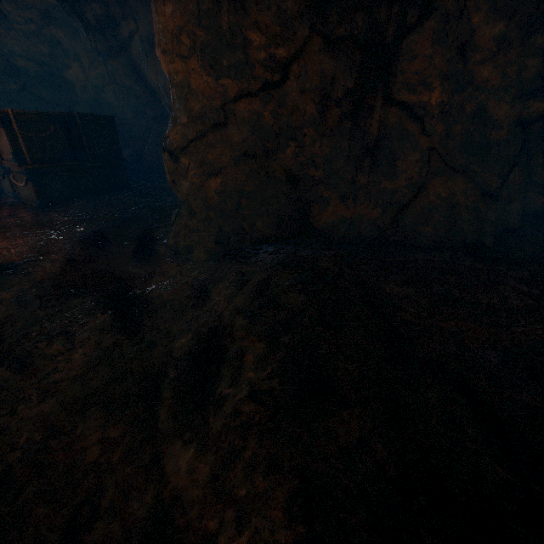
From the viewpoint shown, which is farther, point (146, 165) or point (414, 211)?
point (146, 165)

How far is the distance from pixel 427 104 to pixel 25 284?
5.38 meters

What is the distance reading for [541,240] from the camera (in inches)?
165

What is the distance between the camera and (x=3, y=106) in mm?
8664

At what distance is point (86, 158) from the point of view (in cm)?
602

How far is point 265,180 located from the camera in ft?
11.6

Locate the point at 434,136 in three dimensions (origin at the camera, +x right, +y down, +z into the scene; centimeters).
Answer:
(231, -192, 386)

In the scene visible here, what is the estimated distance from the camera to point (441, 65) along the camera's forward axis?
11.8ft

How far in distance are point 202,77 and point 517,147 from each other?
5.40 m

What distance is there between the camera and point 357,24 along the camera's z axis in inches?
131

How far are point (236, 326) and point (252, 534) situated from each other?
121cm

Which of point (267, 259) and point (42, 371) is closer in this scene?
point (42, 371)

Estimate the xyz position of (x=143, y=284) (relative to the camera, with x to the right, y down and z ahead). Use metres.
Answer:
(-1.41, 0.14, 2.98)

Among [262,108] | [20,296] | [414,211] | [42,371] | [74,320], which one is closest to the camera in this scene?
[42,371]

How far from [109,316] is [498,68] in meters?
6.12

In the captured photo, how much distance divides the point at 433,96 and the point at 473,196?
1522 millimetres

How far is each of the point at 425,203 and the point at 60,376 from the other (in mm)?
4493

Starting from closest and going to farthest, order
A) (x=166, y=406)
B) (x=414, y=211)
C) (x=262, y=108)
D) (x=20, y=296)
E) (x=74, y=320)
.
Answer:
(x=166, y=406)
(x=74, y=320)
(x=20, y=296)
(x=262, y=108)
(x=414, y=211)

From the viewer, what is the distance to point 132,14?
700 centimetres

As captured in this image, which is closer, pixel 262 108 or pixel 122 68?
pixel 262 108

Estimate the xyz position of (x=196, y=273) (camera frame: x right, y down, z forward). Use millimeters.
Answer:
(-851, 14, 3078)

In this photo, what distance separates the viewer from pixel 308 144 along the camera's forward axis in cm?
373

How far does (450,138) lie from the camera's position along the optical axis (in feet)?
13.6
